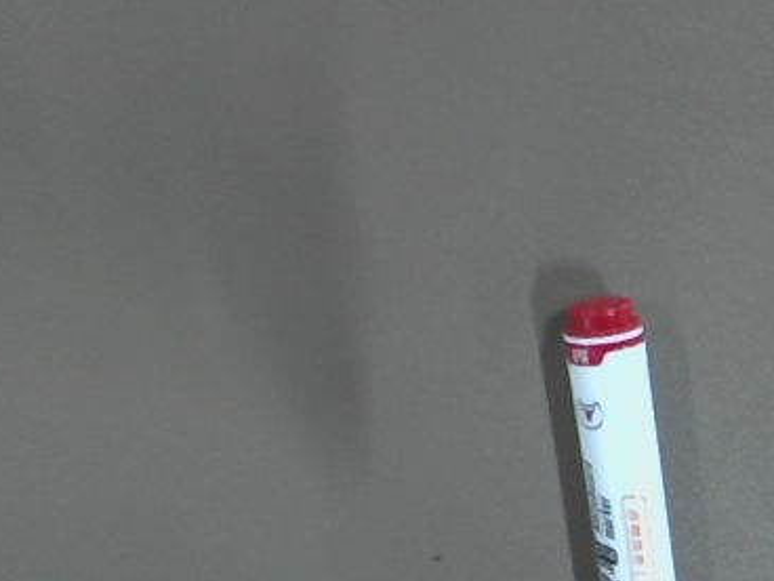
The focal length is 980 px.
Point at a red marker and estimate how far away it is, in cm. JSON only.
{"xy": [606, 337], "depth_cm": 19.2}
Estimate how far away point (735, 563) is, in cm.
21.3
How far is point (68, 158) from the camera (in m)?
0.20
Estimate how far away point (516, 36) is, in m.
0.20
